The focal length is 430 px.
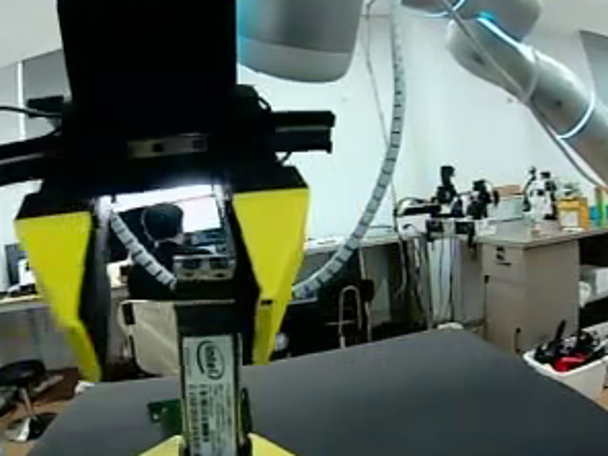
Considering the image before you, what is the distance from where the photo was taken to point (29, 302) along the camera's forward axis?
2.160m

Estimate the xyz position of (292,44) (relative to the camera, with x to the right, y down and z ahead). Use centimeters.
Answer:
(-0.3, -13.4, 29.6)

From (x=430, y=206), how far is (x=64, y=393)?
261.5 centimetres

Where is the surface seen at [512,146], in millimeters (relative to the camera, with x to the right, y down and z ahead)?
(1692, -672, 3152)

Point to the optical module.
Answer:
(208, 393)

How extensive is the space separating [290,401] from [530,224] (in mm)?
1776

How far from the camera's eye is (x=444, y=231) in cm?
241.9

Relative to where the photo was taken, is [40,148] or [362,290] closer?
[40,148]

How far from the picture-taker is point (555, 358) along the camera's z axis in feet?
5.498

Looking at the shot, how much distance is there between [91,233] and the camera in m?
0.119

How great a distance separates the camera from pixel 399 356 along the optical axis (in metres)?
0.656

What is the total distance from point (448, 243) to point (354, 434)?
2.294m

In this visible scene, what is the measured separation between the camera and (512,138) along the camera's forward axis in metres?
3.155

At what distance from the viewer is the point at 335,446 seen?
1.384ft

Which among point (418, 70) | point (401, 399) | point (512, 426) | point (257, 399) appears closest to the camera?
point (512, 426)

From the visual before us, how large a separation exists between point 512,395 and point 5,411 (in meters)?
2.826

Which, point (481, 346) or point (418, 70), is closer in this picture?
point (481, 346)

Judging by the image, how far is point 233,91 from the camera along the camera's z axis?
169 millimetres
